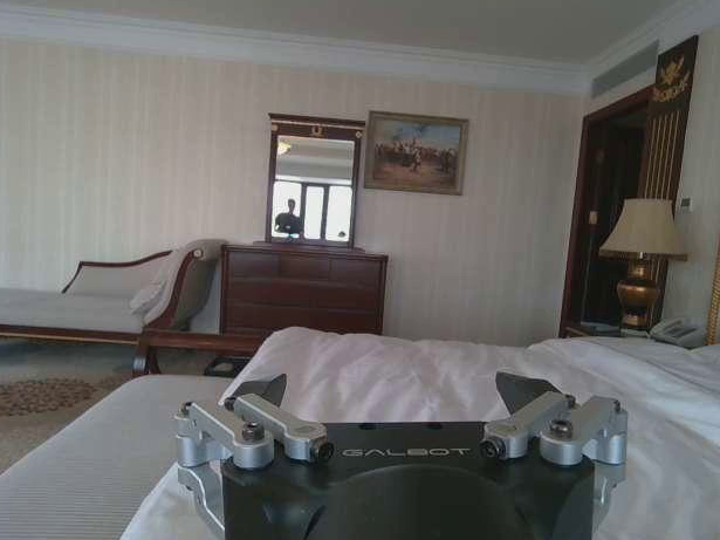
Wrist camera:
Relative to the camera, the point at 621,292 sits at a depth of 2.59 metres.
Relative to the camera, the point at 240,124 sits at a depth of 3.62 metres.
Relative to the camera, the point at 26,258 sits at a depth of 3.60 metres.
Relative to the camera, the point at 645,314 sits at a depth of 2.53 metres.
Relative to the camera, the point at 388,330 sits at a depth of 3.81 metres.
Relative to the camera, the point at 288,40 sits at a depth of 3.55 metres.
